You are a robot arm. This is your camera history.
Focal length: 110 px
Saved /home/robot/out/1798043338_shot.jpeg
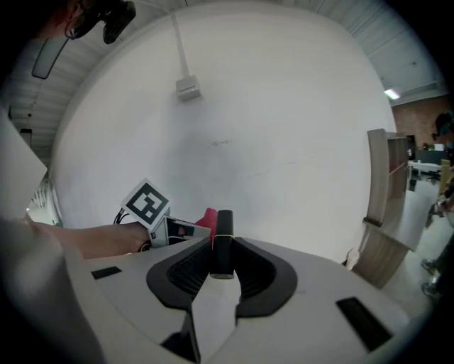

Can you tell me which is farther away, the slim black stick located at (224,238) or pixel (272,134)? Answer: Pixel (272,134).
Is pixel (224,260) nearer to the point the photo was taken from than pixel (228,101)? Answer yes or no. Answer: Yes.
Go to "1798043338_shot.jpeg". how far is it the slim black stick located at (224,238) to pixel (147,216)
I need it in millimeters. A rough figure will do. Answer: 129 mm.
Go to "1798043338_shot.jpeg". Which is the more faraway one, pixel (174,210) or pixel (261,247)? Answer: Pixel (174,210).
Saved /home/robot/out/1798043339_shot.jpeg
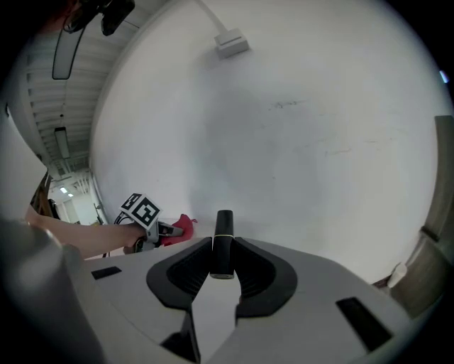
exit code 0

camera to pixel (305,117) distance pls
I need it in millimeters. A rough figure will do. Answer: 211 mm.
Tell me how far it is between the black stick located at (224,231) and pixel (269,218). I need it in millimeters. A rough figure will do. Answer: 266 mm.
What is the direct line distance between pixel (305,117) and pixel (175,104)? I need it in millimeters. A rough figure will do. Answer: 432 mm.
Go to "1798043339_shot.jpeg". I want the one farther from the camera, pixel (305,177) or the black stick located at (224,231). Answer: Pixel (305,177).
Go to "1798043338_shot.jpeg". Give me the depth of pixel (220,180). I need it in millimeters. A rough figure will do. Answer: 410 mm.
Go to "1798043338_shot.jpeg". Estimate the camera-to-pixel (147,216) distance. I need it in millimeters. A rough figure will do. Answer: 143 mm.
